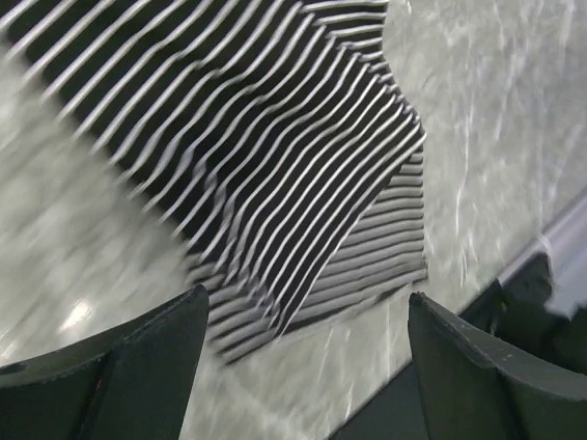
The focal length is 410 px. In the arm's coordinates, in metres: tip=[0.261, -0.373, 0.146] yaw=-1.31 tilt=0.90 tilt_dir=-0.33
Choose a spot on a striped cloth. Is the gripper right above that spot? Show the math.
Striped cloth: pixel (258, 119)
Going straight down, the gripper lands at: (195, 250)
Error right in the picture ~ 0.040 m
Error up in the picture ~ 0.081 m
Picture right, in the arm's axes = (cos(yaw), sin(yaw)) = (cos(-1.31), sin(-1.31)) = (0.258, -0.966)
Picture up, in the arm's axes = (-sin(yaw), cos(yaw)) = (0.966, 0.258)
Move = error right * picture right + error up * picture up = 0.040 * (0.258, -0.966) + 0.081 * (0.966, 0.258) = (0.089, -0.018) m
Goal = tip + move = (0.261, -0.373) + (0.089, -0.018) = (0.350, -0.391) m
Length of the move = sqrt(0.089**2 + (-0.018)**2) = 0.091 m
Lined up (within 0.02 m)? 0.091 >= 0.02, so no
